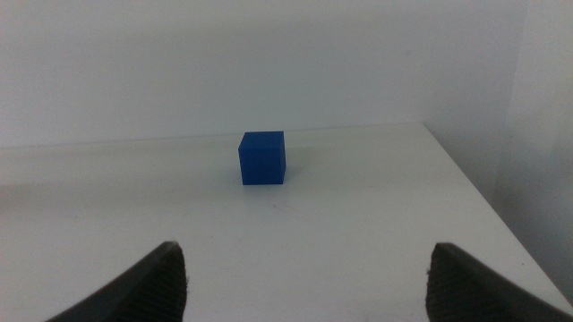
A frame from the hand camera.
How far back from the lens is the blue cube? No need to be exact. Tell me briefly.
Depth: 47 centimetres.
7 centimetres of clearance, enough for the blue cube?
Yes.
